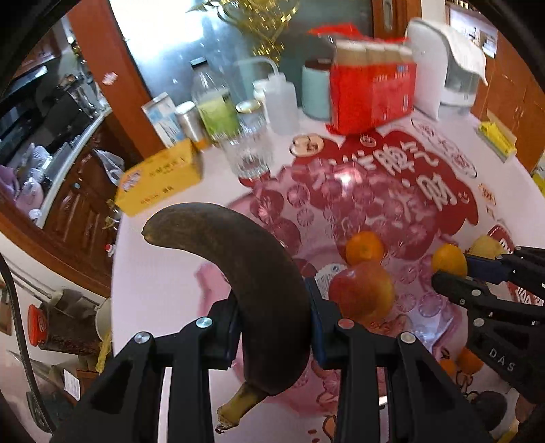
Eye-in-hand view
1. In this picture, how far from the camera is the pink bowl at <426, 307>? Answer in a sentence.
Measured from the camera, the pink bowl at <426, 307> is 0.16 m away.
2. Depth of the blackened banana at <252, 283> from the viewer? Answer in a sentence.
Measured from the camera, the blackened banana at <252, 283> is 0.09 m away.
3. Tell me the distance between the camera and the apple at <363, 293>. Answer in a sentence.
In camera coordinates, the apple at <363, 293> has a depth of 0.17 m.
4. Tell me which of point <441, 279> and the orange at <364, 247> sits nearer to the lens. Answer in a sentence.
In the depth comparison of point <441, 279> and the orange at <364, 247>, the closer one is point <441, 279>.
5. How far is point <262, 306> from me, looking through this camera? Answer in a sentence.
The range from the camera to point <262, 306> is 0.08 m.
